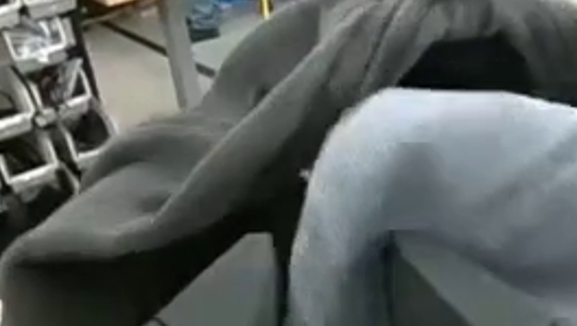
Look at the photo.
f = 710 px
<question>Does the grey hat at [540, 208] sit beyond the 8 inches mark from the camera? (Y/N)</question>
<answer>N</answer>
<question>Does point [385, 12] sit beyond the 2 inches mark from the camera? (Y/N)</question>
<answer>Y</answer>
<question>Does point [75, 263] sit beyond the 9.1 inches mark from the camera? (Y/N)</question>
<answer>N</answer>
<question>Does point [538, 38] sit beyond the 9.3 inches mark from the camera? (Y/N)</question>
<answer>N</answer>
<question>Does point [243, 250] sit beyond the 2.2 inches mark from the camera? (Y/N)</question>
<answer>Y</answer>
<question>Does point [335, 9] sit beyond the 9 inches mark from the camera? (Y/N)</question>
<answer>N</answer>
